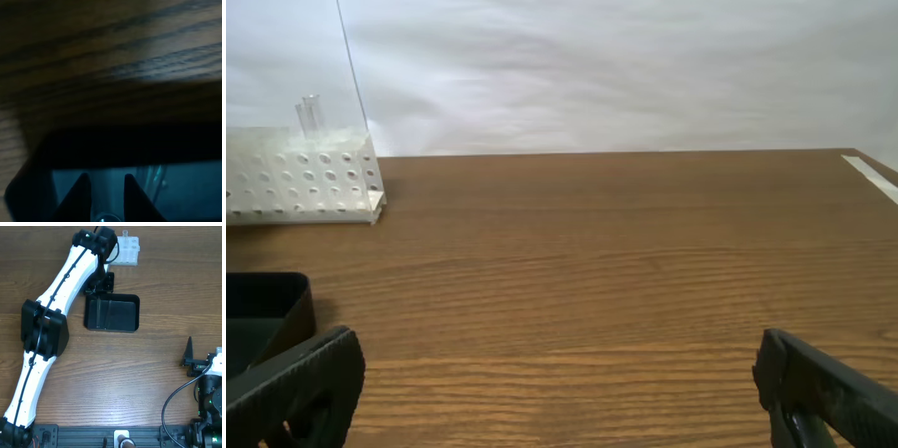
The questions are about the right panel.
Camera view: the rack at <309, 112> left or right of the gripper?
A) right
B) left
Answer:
B) left
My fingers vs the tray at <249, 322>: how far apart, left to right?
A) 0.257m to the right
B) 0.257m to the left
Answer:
B) 0.257m to the left
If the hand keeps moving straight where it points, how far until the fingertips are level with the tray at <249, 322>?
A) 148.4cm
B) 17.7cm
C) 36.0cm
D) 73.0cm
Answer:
B) 17.7cm
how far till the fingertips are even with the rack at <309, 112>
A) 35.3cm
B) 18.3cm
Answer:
A) 35.3cm
